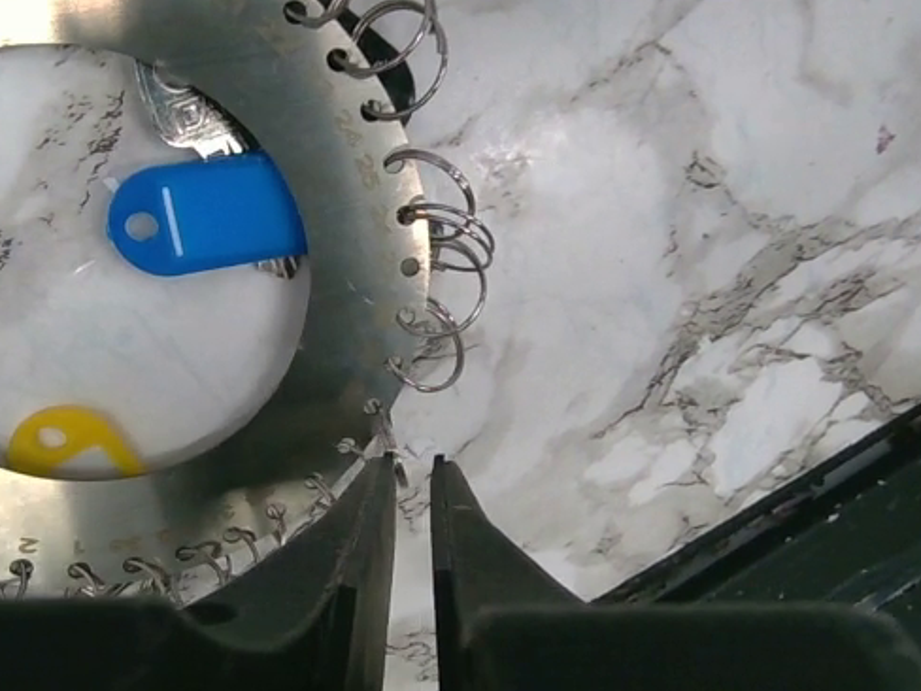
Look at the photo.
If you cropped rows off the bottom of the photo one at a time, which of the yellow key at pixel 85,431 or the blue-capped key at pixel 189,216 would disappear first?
the yellow key
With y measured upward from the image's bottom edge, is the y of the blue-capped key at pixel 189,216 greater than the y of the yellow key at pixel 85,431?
yes
